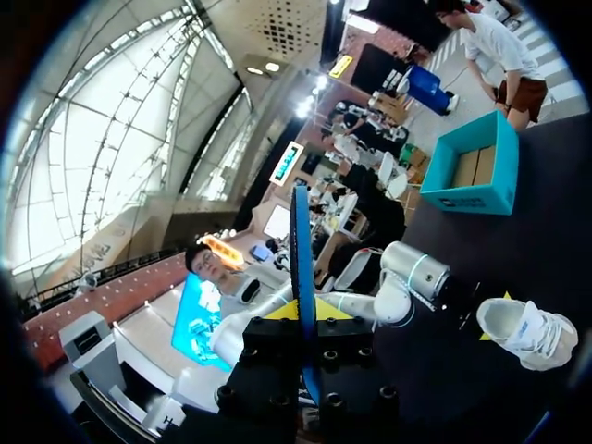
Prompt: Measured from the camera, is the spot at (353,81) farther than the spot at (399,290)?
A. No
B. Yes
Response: B.

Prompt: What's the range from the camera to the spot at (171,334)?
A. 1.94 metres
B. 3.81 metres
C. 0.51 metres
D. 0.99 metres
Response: A.

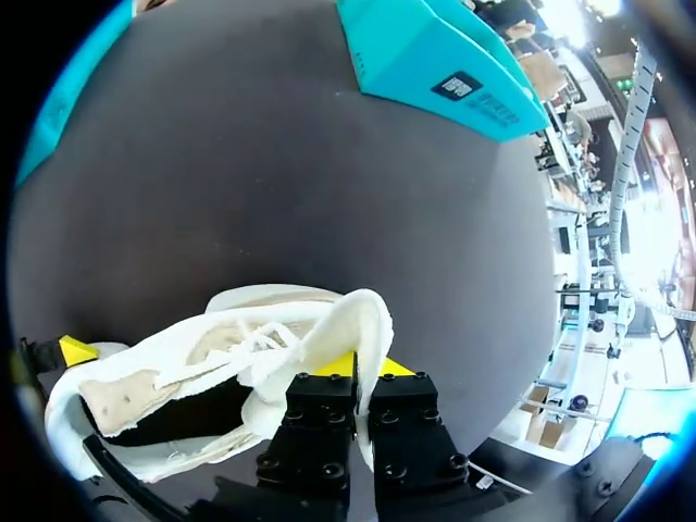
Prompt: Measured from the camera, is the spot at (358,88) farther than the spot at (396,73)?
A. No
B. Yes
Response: B.

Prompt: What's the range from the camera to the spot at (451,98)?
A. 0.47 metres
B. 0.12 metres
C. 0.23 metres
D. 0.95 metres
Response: C.

